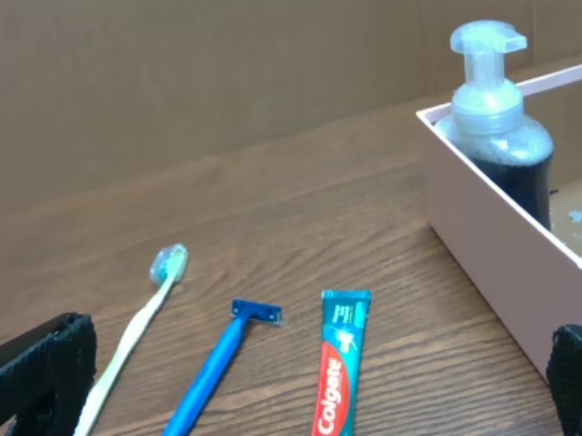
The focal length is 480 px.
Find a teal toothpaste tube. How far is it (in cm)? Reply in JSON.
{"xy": [346, 304], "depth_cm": 33.1}
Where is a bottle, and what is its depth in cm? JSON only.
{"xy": [497, 135], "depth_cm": 28.1}
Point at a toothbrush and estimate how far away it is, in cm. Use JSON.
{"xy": [166, 269], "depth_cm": 41.0}
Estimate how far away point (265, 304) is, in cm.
36.1
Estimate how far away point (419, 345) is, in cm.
29.8
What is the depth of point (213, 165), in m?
0.597
